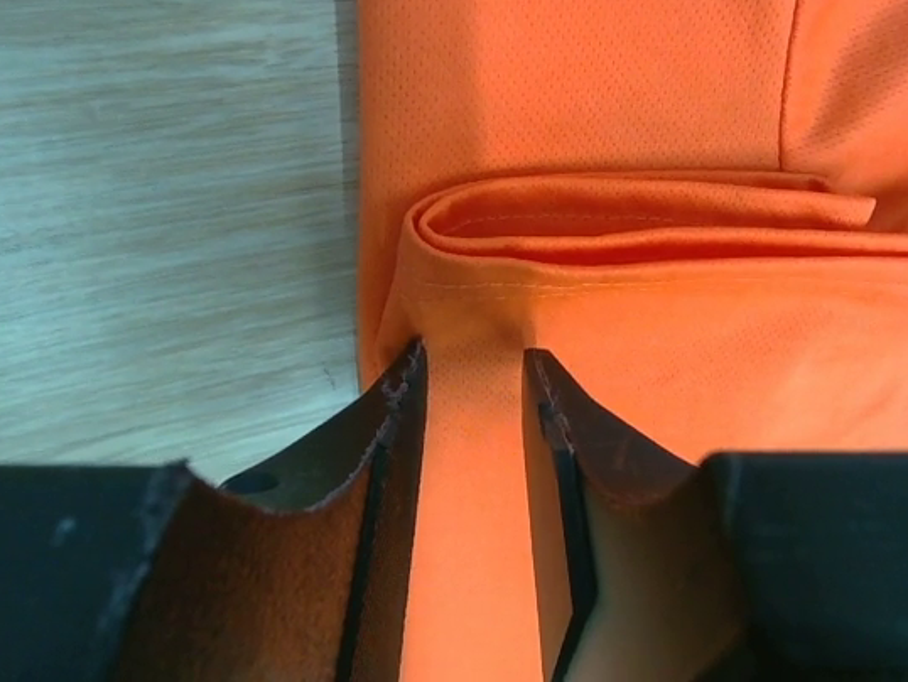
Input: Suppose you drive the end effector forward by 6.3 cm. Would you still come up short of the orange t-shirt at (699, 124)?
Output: no
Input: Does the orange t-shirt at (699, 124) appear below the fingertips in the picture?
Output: no
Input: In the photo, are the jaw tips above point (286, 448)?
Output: yes
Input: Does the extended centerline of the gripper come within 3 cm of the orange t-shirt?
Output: no
